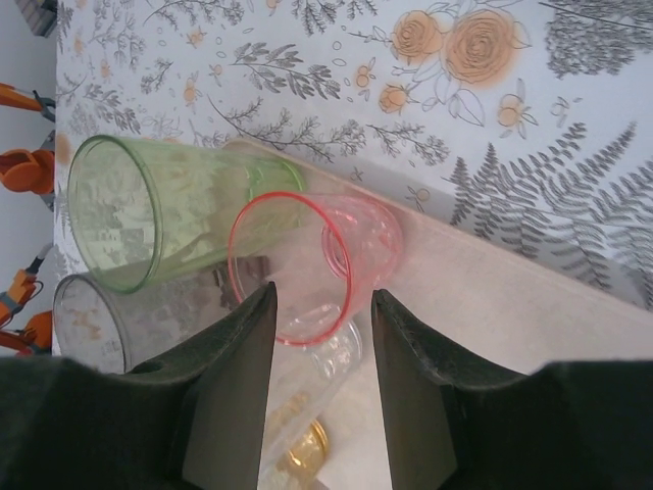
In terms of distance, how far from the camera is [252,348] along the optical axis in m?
0.098

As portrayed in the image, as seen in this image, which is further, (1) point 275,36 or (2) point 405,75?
(1) point 275,36

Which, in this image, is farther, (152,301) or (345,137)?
(345,137)

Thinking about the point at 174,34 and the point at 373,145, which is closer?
the point at 373,145

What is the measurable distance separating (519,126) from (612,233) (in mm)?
75

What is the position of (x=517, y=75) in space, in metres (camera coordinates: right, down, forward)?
(0.105, -0.093, 0.220)

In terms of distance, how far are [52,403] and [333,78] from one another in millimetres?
282

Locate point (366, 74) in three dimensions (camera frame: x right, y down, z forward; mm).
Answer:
(26, -113, 268)

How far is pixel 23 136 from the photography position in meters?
0.544

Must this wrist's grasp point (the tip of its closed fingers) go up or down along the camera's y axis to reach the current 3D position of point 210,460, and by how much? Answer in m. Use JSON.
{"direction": "down", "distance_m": 0.019}

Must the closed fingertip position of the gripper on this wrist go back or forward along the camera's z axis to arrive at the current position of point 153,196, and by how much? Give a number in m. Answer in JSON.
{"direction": "forward", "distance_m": 0.034}

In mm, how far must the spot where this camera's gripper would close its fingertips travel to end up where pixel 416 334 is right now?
57

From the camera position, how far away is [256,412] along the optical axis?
0.106 m

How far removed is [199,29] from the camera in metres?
0.343

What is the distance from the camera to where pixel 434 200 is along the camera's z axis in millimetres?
257

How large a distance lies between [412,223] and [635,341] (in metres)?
0.136

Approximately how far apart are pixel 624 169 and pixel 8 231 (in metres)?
0.716

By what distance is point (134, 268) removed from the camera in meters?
0.226

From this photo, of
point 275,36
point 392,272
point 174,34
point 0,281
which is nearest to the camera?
point 392,272

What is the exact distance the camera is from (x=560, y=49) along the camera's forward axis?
0.682 ft

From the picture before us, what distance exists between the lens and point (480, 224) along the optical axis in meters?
0.245

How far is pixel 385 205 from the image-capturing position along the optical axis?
10.63 inches

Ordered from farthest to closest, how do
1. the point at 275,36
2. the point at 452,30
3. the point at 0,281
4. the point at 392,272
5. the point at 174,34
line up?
the point at 0,281
the point at 174,34
the point at 275,36
the point at 392,272
the point at 452,30

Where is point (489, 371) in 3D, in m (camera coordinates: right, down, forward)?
(0.030, 0.024, 0.074)

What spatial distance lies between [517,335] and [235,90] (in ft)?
0.921

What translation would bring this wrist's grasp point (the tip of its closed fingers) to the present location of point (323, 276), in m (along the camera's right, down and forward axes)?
(-0.002, 0.006, 0.162)

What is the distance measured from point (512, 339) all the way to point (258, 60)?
272 millimetres
